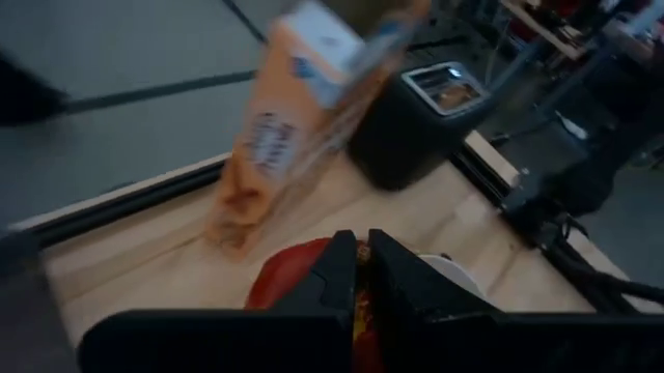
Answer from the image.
From the camera, how far is the surface at [142, 64]? No need to be exact.
Approximately 172 cm
What depth does the camera see the surface at [81, 103] at? No need to be exact.
Approximately 146 cm
Can you estimate how far the surface at [167, 267] is from the surface at [76, 288]? No need to be exact.
Approximately 9 cm
Camera distance of the surface at [136, 60]? No need to be exact.
Approximately 173 cm
Which is nearer in depth, the surface at [485, 51] or the surface at [76, 288]?
The surface at [76, 288]
Checking: how far is the surface at [167, 267] from my camera right now? No need to be exact.
Approximately 39 cm
